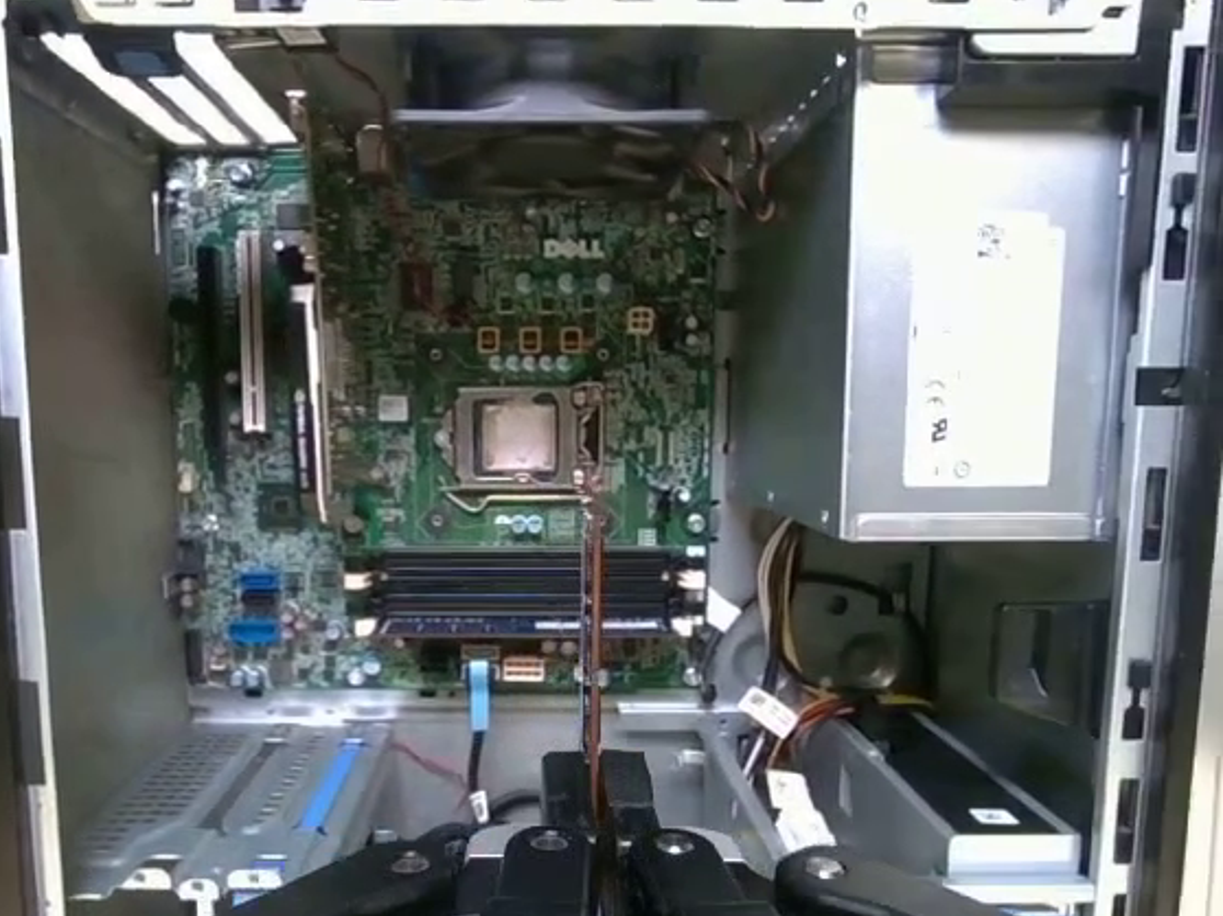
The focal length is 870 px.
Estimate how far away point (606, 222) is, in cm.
38.1
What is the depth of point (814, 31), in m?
0.227
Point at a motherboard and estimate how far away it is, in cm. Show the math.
Pixel: (406, 367)
Endpoints: (177, 414), (712, 411)
Apparent size = √((712 − 177)² + (414 − 411)²) = 535 px
Physical size ≈ 24.2 cm
Depth = focal length × physical size / apparent size = 870 × 24.2 / 535 = 39.4 cm
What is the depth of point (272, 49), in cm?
26.1
